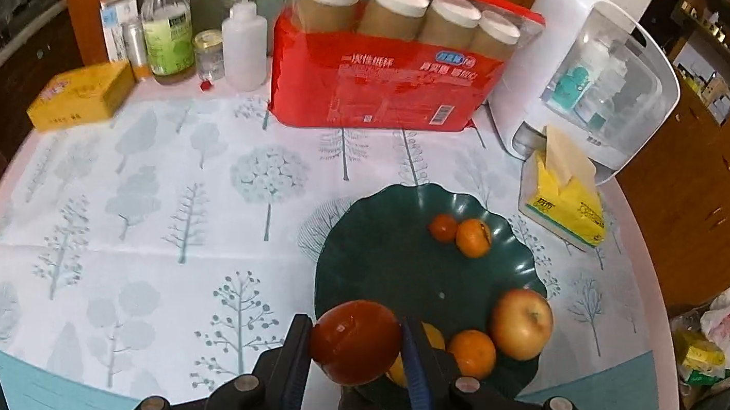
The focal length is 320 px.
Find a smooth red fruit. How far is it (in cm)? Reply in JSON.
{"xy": [354, 339], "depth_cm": 10.8}
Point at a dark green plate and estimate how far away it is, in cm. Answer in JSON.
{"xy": [385, 245], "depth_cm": 31.1}
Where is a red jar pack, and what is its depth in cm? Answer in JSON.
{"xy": [378, 87], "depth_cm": 32.5}
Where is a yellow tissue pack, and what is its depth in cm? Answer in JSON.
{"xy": [565, 200], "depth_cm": 33.9}
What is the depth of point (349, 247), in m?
0.29
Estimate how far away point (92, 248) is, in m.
0.25
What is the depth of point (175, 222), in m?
0.29
